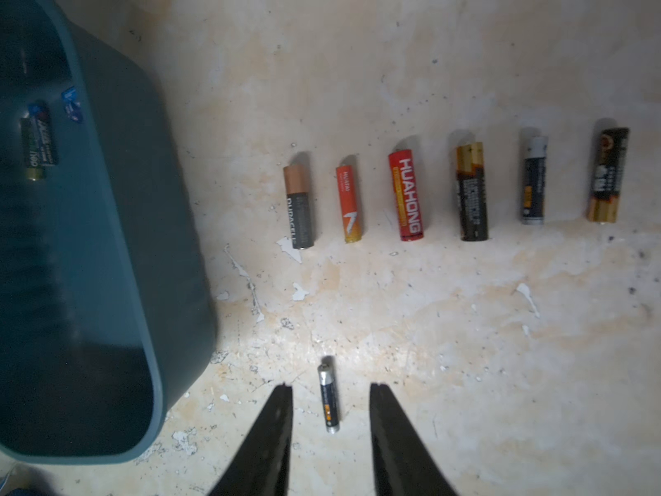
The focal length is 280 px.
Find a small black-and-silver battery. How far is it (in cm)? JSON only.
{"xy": [328, 399], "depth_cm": 18.4}
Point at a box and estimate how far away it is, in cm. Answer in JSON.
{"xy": [180, 215], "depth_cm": 18.4}
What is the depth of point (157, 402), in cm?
14.1
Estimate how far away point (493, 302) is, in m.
0.162
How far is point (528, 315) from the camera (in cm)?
15.9
